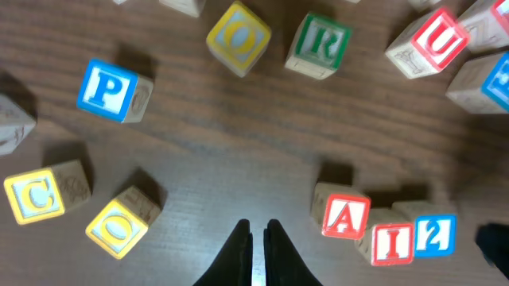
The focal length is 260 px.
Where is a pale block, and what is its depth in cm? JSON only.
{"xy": [48, 191], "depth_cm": 15.9}
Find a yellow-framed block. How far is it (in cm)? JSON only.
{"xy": [29, 183], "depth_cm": 15.8}
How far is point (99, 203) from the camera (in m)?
0.192
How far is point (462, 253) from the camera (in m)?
0.216
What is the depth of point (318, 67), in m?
0.167
